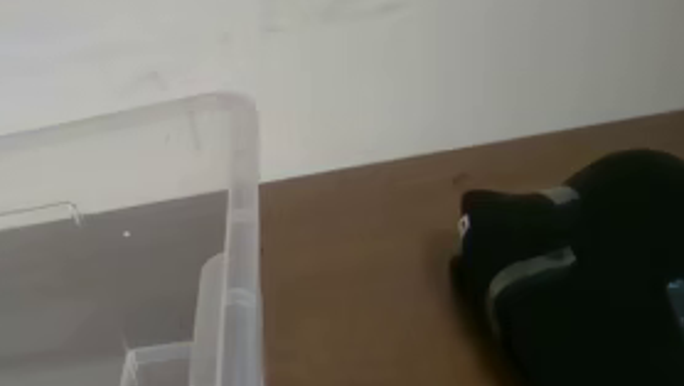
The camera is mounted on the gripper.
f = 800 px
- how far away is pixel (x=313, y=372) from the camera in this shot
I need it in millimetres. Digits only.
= 405
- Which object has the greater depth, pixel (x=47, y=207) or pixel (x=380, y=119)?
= pixel (x=380, y=119)
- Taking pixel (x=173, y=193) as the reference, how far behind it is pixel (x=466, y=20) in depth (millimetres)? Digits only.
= 202
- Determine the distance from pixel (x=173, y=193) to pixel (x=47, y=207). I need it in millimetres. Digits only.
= 66
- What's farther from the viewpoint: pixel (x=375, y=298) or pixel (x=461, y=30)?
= pixel (x=461, y=30)
